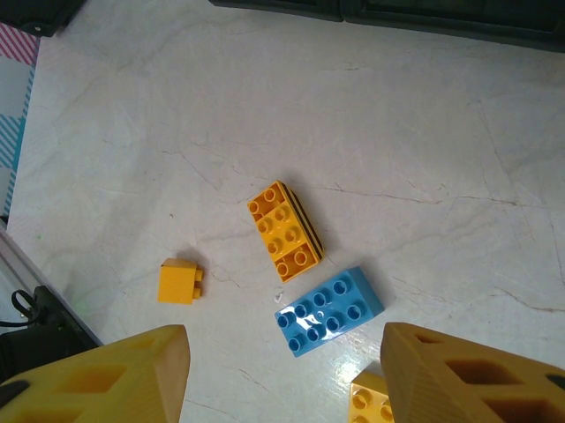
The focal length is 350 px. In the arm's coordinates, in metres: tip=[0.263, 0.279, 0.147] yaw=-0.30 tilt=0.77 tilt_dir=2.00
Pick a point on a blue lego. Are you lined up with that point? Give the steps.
Blue lego: pixel (328, 310)
Going straight down, the gripper lands at: (406, 287)
Error right in the picture ≈ -0.043 m
Error up in the picture ≈ -0.014 m
Picture right, in the arm's axes = (cos(yaw), sin(yaw)) = (cos(-0.30), sin(-0.30)) = (0.955, -0.296)
Picture up, in the arm's axes = (-sin(yaw), cos(yaw)) = (0.296, 0.955)
Move = error right × picture right + error up × picture up = -0.043 × (0.955, -0.296) + (-0.014) × (0.296, 0.955) = (-0.045, -0.001) m
Goal = tip + move = (0.263, 0.279) + (-0.045, -0.001) = (0.218, 0.278) m
Length of the move = √((-0.045)² + (-0.001)²) = 0.045 m
Lined up (within 0.02 m)? 0.045 ≥ 0.02, so no
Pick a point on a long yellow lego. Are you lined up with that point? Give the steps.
Long yellow lego: pixel (285, 231)
Going straight down, the gripper lands at: (406, 287)
Error right in the picture ≈ -0.070 m
Error up in the picture ≈ 0.035 m
Picture right, in the arm's axes = (cos(yaw), sin(yaw)) = (cos(-0.30), sin(-0.30)) = (0.955, -0.296)
Picture up, in the arm's axes = (-sin(yaw), cos(yaw)) = (0.296, 0.955)
Move = error right × picture right + error up × picture up = -0.070 × (0.955, -0.296) + 0.035 × (0.296, 0.955) = (-0.056, 0.054) m
Goal = tip + move = (0.263, 0.279) + (-0.056, 0.054) = (0.207, 0.333) m
Length of the move = √((-0.056)² + 0.054²) = 0.078 m
Lined up (within 0.02 m)? 0.078 ≥ 0.02, so no
